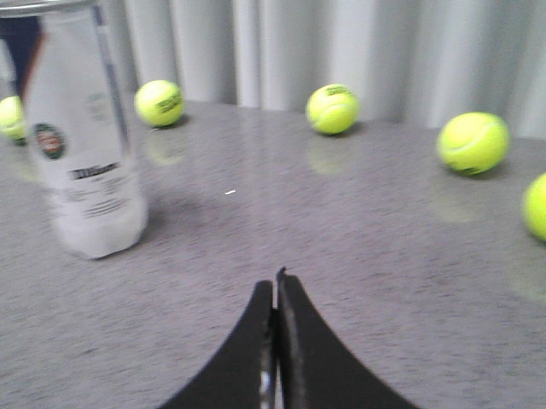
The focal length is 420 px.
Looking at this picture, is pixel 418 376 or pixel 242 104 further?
pixel 242 104

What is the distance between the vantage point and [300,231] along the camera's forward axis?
402 mm

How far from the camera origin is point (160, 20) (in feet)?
2.391

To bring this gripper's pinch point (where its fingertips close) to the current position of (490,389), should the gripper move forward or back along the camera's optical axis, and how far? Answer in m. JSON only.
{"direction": "forward", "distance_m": 0.137}

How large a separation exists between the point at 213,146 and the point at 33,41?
32.1cm

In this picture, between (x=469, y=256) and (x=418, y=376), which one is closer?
(x=418, y=376)

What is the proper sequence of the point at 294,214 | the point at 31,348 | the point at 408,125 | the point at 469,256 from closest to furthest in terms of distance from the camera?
the point at 31,348, the point at 469,256, the point at 294,214, the point at 408,125

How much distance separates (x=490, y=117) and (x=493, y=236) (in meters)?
0.150

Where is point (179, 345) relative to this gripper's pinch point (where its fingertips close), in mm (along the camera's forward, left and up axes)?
(175, 66, -72)

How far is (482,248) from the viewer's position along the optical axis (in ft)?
1.211

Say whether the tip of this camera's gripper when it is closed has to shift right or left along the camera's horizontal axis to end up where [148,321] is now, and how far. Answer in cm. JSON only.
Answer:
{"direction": "left", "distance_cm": 9.3}

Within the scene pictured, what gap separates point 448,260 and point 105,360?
0.277 metres

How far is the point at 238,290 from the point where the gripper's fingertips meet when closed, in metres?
0.225

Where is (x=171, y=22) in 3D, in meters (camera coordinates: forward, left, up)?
(0.729, 0.170, 0.297)

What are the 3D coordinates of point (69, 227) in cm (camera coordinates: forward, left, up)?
(35.4, 16.8, -2.8)

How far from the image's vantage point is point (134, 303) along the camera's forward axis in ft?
1.076

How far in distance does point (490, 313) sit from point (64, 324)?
1.018 ft

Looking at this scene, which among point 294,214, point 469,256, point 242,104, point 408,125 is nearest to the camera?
point 469,256

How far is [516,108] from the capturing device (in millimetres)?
574

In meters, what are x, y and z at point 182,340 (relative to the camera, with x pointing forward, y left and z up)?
(0.295, 0.061, -0.102)

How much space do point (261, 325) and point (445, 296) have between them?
10.83 inches

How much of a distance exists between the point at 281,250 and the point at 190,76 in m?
0.476

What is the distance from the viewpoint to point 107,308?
0.324 meters

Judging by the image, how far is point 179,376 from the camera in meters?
0.270

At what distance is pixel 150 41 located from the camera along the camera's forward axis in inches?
29.67

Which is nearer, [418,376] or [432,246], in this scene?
[418,376]

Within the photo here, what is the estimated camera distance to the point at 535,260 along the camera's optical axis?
353 mm
